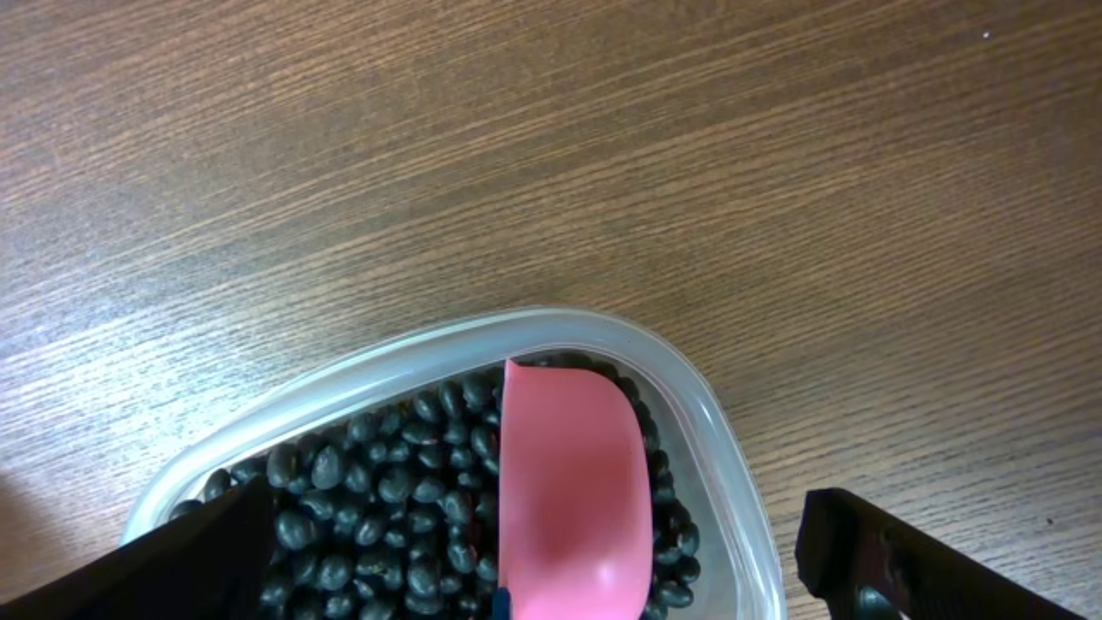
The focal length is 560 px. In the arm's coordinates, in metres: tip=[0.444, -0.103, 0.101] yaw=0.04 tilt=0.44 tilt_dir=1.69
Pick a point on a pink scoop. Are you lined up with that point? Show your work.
Pink scoop: at (575, 488)
Spot straight below the gripper: (551, 457)
Gap right in the image ≈ 0.006 m
Gap up in the image ≈ -0.007 m
Image right, in the arm's axes = (cos(yaw), sin(yaw)) = (cos(0.04), sin(0.04)) = (0.999, 0.040)
Image up, in the arm's axes = (-sin(yaw), cos(yaw)) = (-0.040, 0.999)
Move = gap right × image right + gap up × image up = 0.006 × (0.999, 0.040) + (-0.007) × (-0.040, 0.999) = (0.006, -0.007) m
Target = tip + move = (0.444, -0.103) + (0.006, -0.007) = (0.450, -0.110) m
Distance to move = √(0.006² + (-0.007)²) = 0.009 m
Lined up (within 0.02 m)? 0.009 < 0.02, so yes
